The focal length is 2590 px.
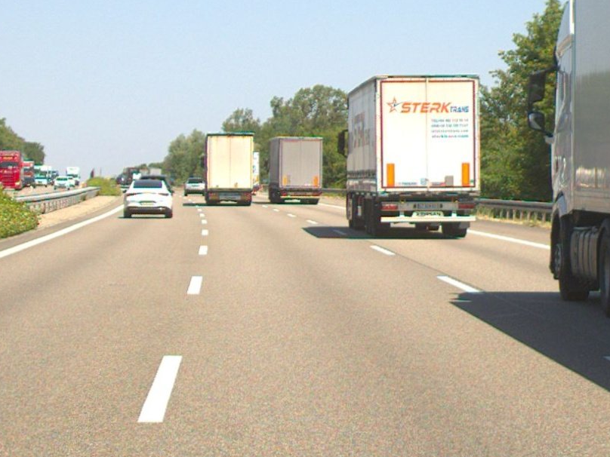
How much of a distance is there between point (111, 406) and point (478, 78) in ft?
152

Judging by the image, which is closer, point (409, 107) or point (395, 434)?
point (395, 434)

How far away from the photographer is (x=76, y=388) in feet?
61.8

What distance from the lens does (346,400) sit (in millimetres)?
17886

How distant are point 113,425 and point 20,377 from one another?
12.4 feet

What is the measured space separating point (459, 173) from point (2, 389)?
4458 centimetres

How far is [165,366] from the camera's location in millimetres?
20802

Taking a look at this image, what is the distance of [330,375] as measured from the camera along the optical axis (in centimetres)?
2000

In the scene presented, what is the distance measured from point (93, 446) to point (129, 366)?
5.95 metres

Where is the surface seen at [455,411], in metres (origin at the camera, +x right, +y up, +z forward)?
(0.98, -1.19, 16.88)

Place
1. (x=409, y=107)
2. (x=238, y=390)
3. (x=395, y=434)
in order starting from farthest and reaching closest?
(x=409, y=107) > (x=238, y=390) > (x=395, y=434)

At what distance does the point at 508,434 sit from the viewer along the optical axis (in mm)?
15417

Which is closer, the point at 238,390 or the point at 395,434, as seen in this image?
the point at 395,434

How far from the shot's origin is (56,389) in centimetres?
1873

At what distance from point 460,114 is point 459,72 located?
1010 mm

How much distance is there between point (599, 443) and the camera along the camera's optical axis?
15.0 m

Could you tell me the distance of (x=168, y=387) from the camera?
19.0 metres

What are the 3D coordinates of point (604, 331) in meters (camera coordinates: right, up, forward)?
(2.99, -1.02, 25.86)

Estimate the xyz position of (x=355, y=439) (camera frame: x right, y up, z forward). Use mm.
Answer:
(296, -1240, 15292)

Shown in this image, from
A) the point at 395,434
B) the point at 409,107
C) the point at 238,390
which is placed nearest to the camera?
the point at 395,434

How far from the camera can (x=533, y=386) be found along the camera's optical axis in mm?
19102

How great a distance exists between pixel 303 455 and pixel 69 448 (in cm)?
138
